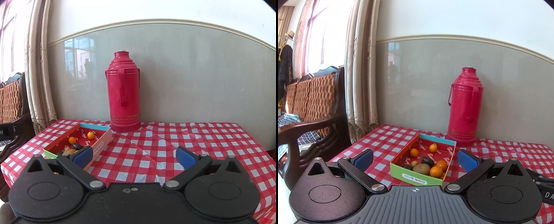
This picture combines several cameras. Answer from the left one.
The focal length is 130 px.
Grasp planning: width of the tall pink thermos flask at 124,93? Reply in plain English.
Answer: 140 mm, roughly.
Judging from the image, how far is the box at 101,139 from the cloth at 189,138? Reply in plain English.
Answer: Around 357 mm, point to point.
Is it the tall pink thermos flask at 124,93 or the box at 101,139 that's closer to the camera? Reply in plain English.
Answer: The box is the nearer one.
